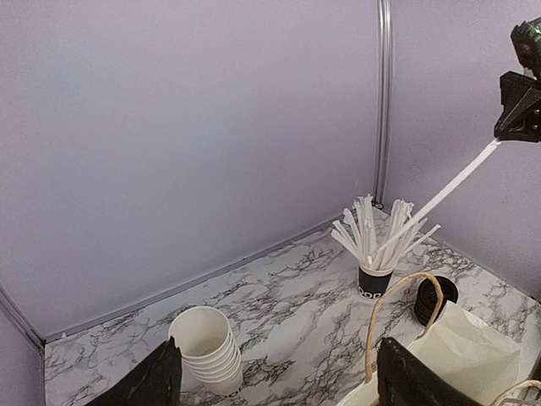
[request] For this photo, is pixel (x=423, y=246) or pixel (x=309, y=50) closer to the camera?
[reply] Pixel (x=309, y=50)
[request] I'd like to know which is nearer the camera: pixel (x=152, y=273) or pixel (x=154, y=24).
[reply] Pixel (x=154, y=24)
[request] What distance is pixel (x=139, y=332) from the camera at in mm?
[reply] 571 mm
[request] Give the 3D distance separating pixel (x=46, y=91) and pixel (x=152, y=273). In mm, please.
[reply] 485 mm
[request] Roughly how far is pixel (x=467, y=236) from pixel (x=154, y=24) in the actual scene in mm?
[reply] 982 mm
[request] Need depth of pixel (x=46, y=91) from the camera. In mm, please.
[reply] 384 mm
